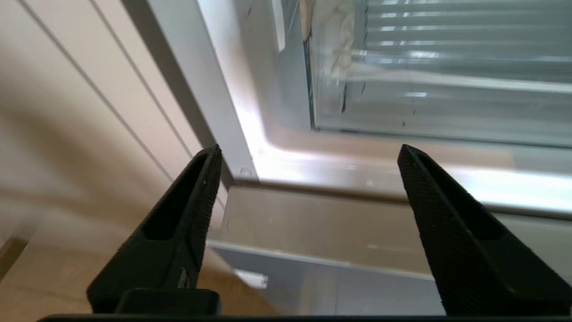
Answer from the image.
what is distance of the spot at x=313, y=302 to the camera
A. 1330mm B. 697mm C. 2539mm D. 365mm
D.
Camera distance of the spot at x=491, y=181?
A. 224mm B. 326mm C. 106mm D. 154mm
A.
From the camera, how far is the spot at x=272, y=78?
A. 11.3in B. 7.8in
B.
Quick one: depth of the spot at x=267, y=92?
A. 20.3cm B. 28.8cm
A.
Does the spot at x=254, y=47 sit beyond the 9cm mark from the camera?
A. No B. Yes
B.
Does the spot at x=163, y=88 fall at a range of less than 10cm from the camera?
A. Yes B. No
B.
